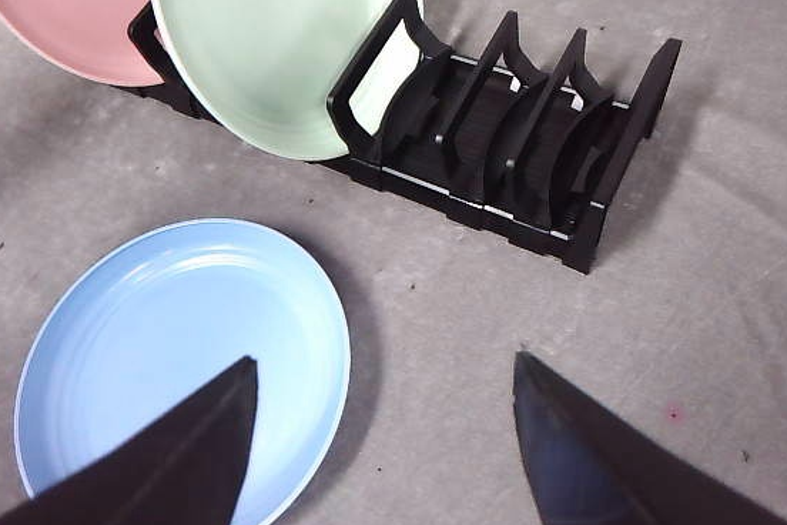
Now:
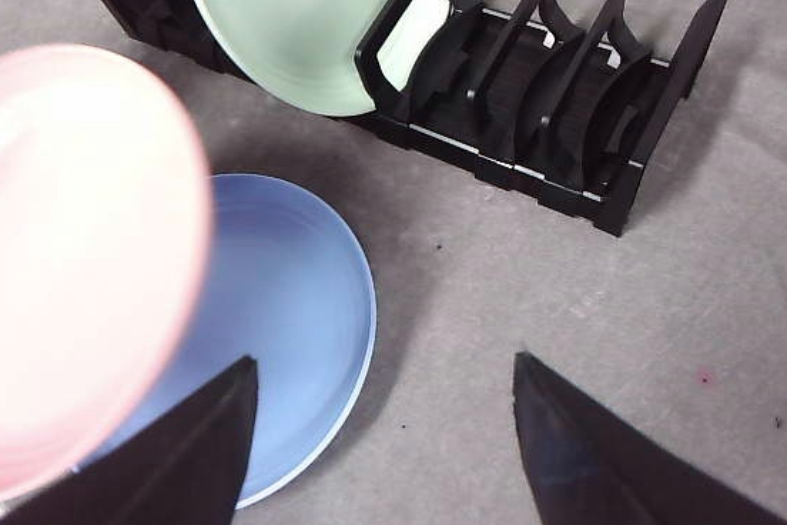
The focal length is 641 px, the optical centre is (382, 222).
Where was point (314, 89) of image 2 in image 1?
[287, 134]
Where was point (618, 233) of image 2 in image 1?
[585, 270]
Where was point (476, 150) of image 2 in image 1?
[447, 191]
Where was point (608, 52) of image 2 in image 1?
[571, 95]
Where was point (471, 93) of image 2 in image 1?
[439, 137]
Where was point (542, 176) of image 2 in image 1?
[511, 215]
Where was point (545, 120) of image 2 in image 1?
[511, 162]
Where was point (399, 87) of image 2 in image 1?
[372, 132]
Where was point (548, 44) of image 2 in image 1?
[514, 89]
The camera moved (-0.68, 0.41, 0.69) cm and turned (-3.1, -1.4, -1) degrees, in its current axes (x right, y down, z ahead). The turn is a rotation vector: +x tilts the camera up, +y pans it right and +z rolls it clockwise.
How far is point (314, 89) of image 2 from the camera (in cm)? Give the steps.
Same point in image 1: (287, 134)
Lens distortion: small
Without the rotation = (287, 134) rotated by (3.1, 1.4, 1) degrees = (304, 97)
Disparity in x = 304 - 314 = -10 px
Pixels from centre = 304 - 382 = -78 px
Depth = (focal length · move right - pixels from centre · move ahead) / disparity = (641 · (-0.68) - (-78) · 0.69) / (-10) = (-435.88 - (-53.82)) / (-10) = -382.06 / (-10) = 38.2 cm
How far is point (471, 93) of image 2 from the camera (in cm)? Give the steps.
Same point in image 1: (439, 137)
Lens distortion: small
Without the rotation = (439, 137) rotated by (3.1, 1.4, 1) degrees = (457, 102)
Disparity in x = 457 - 471 = -14 px
Pixels from centre = 457 - 382 = 75 px
Depth = (focal length · move right - pixels from centre · move ahead) / disparity = (641 · (-0.68) - 75 · 0.69) / (-14) = (-435.88 - 51.75) / (-14) = -487.63 / (-14) = 34.8 cm
